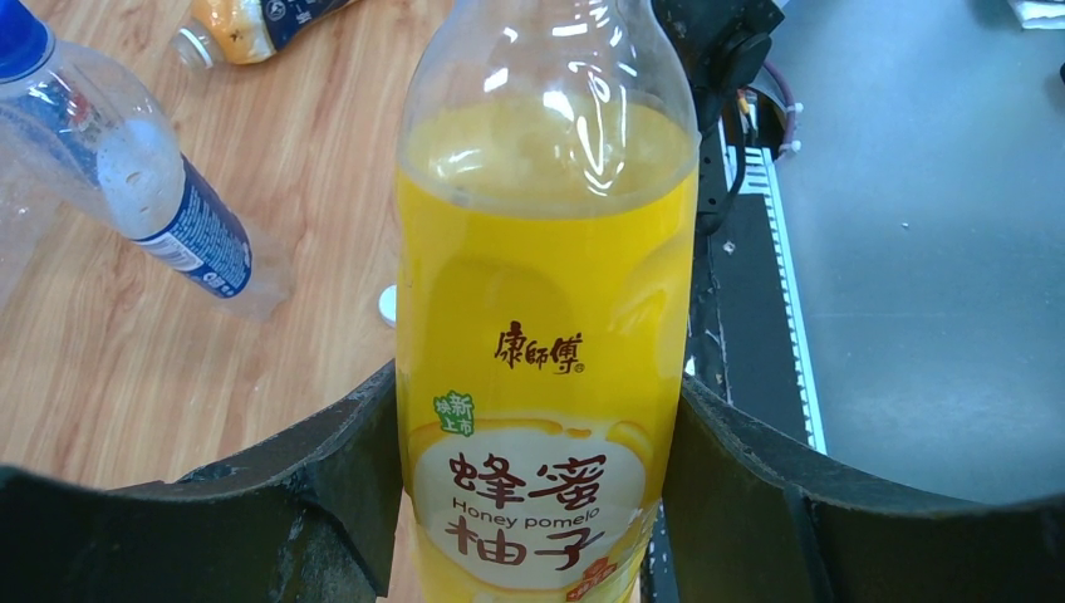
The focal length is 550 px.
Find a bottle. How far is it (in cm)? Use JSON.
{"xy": [549, 166], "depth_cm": 7.9}
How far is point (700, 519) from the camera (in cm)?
10.3
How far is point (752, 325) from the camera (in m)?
0.408
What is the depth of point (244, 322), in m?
0.381
